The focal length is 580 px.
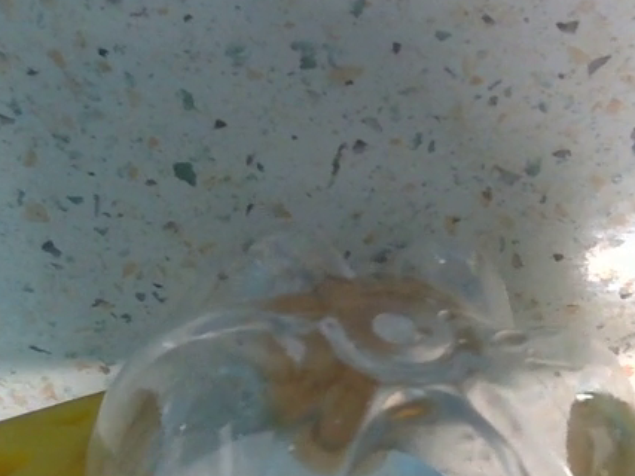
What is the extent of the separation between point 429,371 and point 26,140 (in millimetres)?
72

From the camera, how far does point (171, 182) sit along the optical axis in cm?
9.5

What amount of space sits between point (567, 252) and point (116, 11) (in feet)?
0.267

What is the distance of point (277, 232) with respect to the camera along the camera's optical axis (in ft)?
0.320

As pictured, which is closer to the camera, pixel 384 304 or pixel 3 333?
pixel 384 304

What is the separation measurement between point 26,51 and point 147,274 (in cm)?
4.0

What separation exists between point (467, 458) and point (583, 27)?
0.063 meters

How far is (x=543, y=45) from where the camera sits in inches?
3.28

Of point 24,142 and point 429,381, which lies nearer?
point 429,381

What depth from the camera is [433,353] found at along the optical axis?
72 millimetres

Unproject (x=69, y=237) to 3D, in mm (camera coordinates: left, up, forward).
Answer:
(42, 0, 100)

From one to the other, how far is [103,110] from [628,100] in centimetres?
8.2

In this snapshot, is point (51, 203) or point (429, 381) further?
point (51, 203)

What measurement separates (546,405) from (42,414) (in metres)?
0.068

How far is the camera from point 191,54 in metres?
0.087

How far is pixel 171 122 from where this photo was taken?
91mm

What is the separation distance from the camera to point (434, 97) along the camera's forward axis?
87 mm

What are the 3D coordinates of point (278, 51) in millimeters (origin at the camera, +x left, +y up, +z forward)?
(6, 28, 86)

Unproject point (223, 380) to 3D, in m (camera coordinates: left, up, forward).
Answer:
(0.011, -0.017, 0.071)

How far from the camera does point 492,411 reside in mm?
68

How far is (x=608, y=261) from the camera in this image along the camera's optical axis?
96mm
